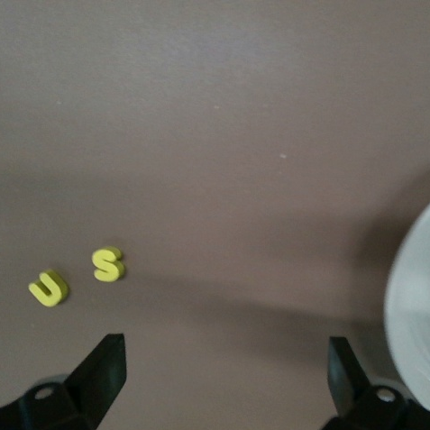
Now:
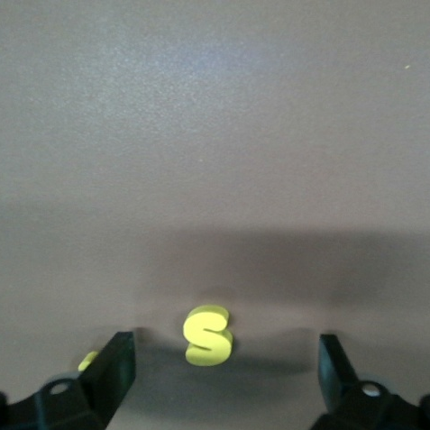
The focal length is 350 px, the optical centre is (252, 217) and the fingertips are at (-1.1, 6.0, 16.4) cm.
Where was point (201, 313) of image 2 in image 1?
[101, 250]
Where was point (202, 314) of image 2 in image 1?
[101, 251]
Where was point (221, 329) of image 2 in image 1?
[113, 260]
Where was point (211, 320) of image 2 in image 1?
[107, 255]
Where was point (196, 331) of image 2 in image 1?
[99, 260]
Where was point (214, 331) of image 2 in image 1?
[109, 261]
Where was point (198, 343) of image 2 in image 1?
[101, 268]
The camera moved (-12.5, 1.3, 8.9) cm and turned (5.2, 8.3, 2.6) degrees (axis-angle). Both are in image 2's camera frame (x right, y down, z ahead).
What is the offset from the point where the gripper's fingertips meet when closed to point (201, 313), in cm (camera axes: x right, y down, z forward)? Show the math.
Same point in image 1: (101, 250)
Lens distortion: small
Corrected for the turn = (101, 250) rotated by (-5.2, -8.3, -2.6) degrees = (36, 295)
Shift in x = 36 - 201 = -165 px
Pixels from centre = 36 - 252 = -216 px
Depth = (focal length * move right - pixels from centre * move ahead) / shift = (350 * (-12.5) - (-216) * 8.9) / (-165) = (-4375 - (-1922.4)) / (-165) = -2452.6 / (-165) = 14.9 cm
Right of the camera = (x - centre x) * depth / focal length = (201 - 252) * 14.9 / 350 = -2.2 cm
Down from the camera = (y - centre y) * depth / focal length = (313 - 217) * 14.9 / 350 = 4.1 cm
From the fingertips = (right, down, depth) - fingertips = (-2.2, 4.1, 14.9) - (-1.1, 6.0, 16.4) = (-1.1, -1.9, -1.5) cm
If I closed now, would that point be between the fingertips? no
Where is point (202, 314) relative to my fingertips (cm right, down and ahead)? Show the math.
Same point in image 1: (101, 251)
Lens distortion: small
Corrected for the turn = (101, 251) rotated by (-5.2, -8.3, -2.6) degrees = (36, 296)
Shift in x = 36 - 202 = -166 px
Pixels from centre = 36 - 252 = -216 px
Depth = (focal length * move right - pixels from centre * move ahead) / shift = (350 * (-12.5) - (-216) * 8.9) / (-166) = (-4375 - (-1922.4)) / (-166) = -2452.6 / (-166) = 14.8 cm
Right of the camera = (x - centre x) * depth / focal length = (202 - 252) * 14.8 / 350 = -2.1 cm
Down from the camera = (y - centre y) * depth / focal length = (314 - 217) * 14.8 / 350 = 4.1 cm
From the fingertips = (right, down, depth) - fingertips = (-2.1, 4.1, 14.8) - (-1.1, 6.0, 16.4) = (-1.0, -1.9, -1.6) cm
If I closed now, would that point be between the fingertips? no
